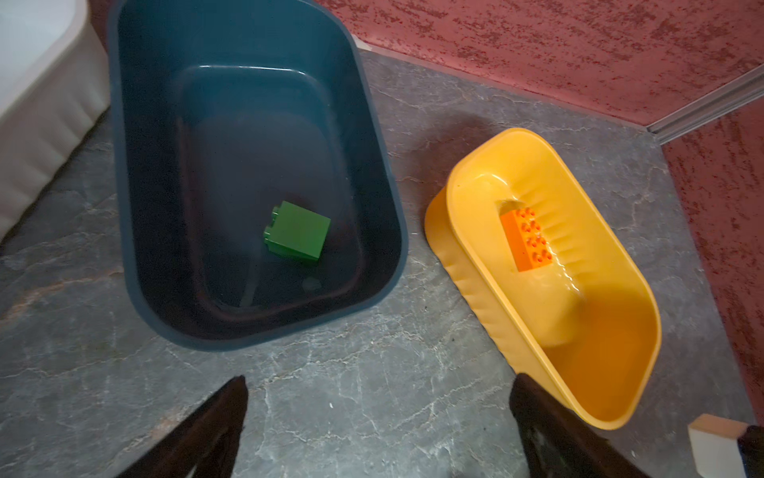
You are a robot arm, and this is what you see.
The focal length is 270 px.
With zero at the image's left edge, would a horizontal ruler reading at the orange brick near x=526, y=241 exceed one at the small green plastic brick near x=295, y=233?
Yes
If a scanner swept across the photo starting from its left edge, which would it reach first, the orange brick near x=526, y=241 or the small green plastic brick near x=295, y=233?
The small green plastic brick
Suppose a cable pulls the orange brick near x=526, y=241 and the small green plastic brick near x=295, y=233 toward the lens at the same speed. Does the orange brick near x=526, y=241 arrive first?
No
